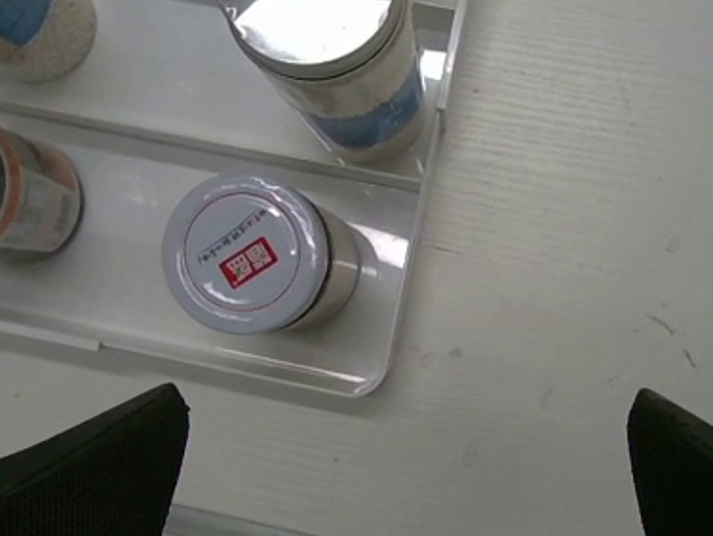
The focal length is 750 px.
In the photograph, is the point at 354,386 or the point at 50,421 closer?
the point at 354,386

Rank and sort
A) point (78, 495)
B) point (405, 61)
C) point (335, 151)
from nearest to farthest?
point (78, 495)
point (405, 61)
point (335, 151)

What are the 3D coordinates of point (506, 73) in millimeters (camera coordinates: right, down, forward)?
(75, -97, 374)

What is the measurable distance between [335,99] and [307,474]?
0.659ft

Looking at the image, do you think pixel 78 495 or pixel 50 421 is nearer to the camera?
pixel 78 495

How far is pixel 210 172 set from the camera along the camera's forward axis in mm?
389

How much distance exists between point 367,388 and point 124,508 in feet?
0.815

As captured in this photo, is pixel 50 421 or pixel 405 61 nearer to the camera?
pixel 405 61

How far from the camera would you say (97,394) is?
1.300 ft

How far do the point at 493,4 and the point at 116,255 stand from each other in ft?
0.749

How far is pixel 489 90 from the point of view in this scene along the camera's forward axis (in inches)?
14.74

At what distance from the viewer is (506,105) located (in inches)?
14.67

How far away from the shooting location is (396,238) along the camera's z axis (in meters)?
0.374

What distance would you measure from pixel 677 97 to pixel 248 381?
0.258 meters

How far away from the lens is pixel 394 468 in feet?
1.217

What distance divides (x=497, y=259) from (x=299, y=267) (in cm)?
12.5

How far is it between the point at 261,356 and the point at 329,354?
0.035 m

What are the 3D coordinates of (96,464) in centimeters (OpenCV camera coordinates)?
(-3.9, 3.0, 11.4)

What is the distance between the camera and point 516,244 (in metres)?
0.368

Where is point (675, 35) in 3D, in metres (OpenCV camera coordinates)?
(0.158, -0.116, 0.362)

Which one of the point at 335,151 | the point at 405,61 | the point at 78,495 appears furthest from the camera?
the point at 335,151

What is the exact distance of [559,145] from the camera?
1.205ft

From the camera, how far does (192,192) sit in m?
0.290
